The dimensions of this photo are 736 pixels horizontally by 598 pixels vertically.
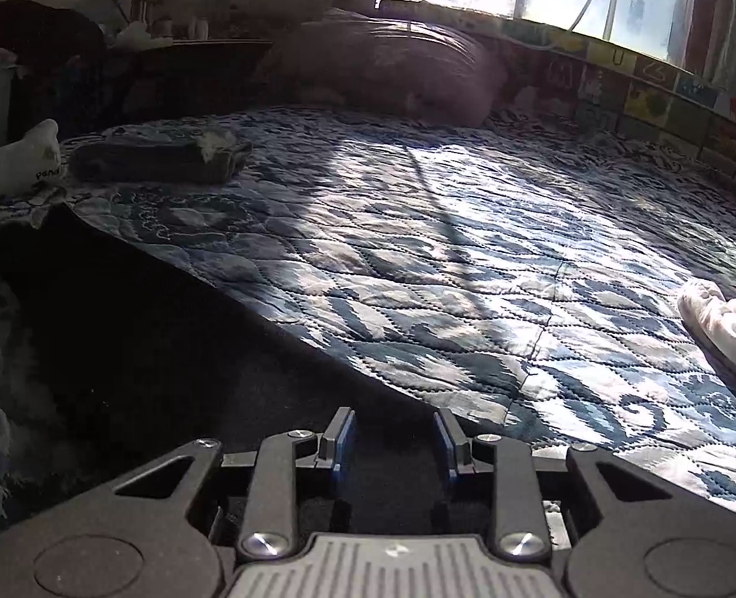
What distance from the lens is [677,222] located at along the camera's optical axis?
73.8 cm

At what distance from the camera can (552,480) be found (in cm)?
8.1

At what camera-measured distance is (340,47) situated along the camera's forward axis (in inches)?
44.67

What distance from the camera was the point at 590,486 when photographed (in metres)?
0.067

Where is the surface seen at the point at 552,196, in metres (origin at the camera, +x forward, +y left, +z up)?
(0.688, -0.314, 0.179)

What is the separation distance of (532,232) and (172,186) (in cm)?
45.2

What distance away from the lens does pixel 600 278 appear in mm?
412

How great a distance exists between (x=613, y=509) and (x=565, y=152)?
4.261 ft

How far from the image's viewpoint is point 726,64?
3.275 feet

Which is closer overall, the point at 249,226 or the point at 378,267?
the point at 378,267

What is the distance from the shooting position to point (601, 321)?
0.342m

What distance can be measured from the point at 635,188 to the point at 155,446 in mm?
1140

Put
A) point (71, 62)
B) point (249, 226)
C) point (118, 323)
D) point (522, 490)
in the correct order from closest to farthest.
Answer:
point (522, 490) < point (118, 323) < point (249, 226) < point (71, 62)

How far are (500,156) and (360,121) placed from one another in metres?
0.372

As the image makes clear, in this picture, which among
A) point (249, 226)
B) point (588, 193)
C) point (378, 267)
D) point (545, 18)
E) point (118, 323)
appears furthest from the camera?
point (545, 18)

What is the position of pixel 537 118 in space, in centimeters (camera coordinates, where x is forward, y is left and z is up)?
(148.0, -63.6, 69.5)

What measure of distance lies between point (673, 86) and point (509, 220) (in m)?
1.307

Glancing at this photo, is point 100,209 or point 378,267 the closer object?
point 378,267

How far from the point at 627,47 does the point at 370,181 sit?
1.389 meters

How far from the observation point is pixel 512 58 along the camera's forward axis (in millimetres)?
1441

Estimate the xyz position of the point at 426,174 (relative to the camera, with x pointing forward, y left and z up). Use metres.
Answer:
(0.678, -0.092, 0.201)

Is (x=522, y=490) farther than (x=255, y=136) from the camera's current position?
No

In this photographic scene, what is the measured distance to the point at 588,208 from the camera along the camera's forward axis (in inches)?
25.83
